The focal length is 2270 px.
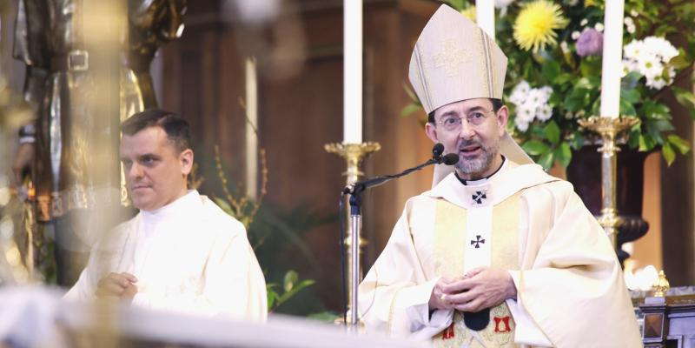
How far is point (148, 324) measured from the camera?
250 cm

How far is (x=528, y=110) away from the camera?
8.86 metres

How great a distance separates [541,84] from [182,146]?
2.36m

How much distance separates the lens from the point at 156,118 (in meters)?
7.21

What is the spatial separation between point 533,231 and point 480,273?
1.10 ft

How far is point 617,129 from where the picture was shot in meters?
7.49

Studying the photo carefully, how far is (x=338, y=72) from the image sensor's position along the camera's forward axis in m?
14.4

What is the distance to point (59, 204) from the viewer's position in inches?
357

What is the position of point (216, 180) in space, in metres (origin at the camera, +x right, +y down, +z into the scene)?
(-0.71, 0.04, 12.32)

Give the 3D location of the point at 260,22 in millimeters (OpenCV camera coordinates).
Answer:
(-559, -970, 14531)

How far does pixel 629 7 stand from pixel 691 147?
178 cm

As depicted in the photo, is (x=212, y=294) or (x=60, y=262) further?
(x=60, y=262)

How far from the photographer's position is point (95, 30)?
323 centimetres

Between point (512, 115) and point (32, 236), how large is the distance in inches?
77.7

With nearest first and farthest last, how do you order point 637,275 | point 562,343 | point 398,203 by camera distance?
1. point 562,343
2. point 637,275
3. point 398,203

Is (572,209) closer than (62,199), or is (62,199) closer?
(572,209)

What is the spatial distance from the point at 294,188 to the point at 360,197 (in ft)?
28.7

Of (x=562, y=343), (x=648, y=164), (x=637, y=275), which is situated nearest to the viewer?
(x=562, y=343)

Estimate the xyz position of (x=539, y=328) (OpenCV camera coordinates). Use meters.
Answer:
(0.54, 0.43, 6.39)

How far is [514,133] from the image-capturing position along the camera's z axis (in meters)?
9.09

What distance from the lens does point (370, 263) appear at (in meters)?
13.8

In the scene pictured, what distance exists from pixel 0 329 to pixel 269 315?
6338 millimetres

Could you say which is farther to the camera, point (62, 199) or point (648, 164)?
point (648, 164)
